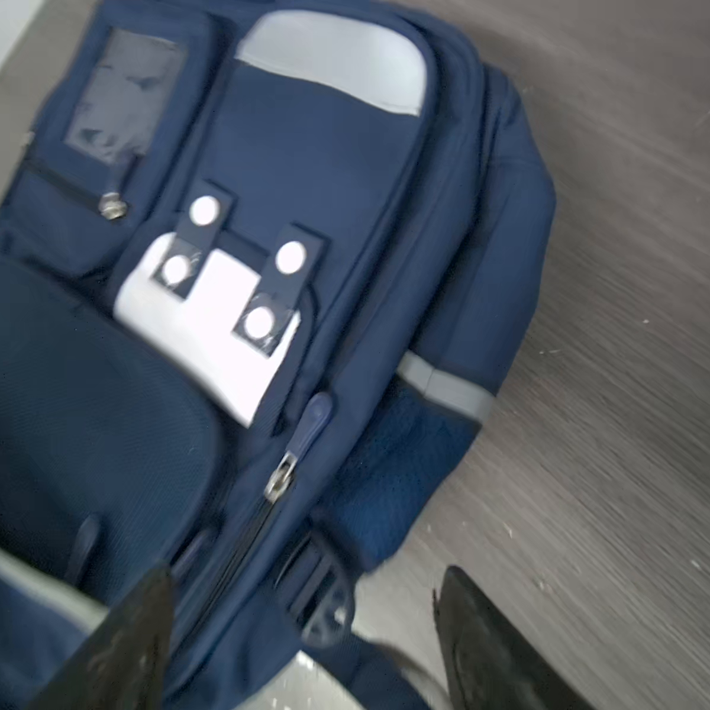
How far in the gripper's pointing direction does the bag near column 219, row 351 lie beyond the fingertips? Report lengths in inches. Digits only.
4.6
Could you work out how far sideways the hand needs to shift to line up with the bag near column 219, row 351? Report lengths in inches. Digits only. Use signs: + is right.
-1.8
